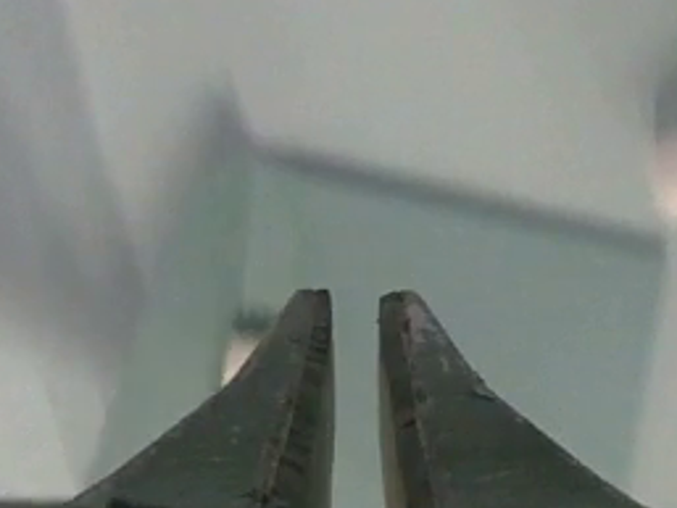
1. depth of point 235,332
From the viewpoint of this photo, point 235,332 is 31.9 centimetres away.
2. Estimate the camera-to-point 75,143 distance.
The range from the camera to point 75,143 is 33.2 centimetres.
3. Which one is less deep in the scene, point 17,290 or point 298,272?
The nearer to the camera, of point 17,290 and point 298,272, is point 298,272.
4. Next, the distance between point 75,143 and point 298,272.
Taking depth into account, point 75,143 and point 298,272 are 8.1 centimetres apart.
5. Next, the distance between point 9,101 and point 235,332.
The direct distance between point 9,101 and point 235,332 works out to 10.0 centimetres.
